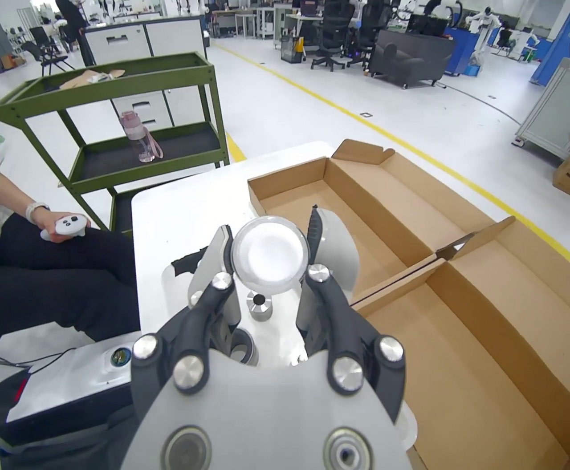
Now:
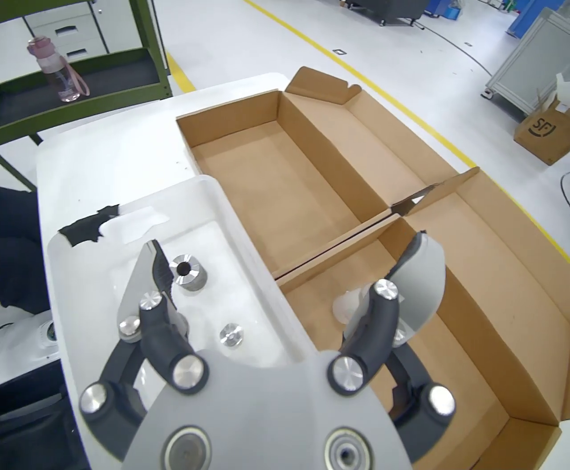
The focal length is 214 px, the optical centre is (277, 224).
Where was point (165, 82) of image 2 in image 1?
[224, 148]
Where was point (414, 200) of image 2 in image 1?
[456, 247]
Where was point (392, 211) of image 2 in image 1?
[438, 256]
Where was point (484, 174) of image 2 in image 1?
[520, 222]
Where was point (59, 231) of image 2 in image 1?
[171, 263]
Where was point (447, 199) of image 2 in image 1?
[487, 245]
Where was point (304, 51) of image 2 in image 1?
[334, 118]
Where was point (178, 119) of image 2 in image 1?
[249, 181]
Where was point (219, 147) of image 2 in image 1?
[277, 202]
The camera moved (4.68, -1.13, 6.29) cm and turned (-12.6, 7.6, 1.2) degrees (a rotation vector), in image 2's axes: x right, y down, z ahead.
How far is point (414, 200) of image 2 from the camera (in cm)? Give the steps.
Same point in image 1: (456, 247)
Lens distortion: too large to triangulate
Depth by eye ≈ 28.1 cm
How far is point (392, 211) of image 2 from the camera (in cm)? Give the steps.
Same point in image 1: (438, 256)
Lens distortion: too large to triangulate
Depth by eye ≈ 29.7 cm
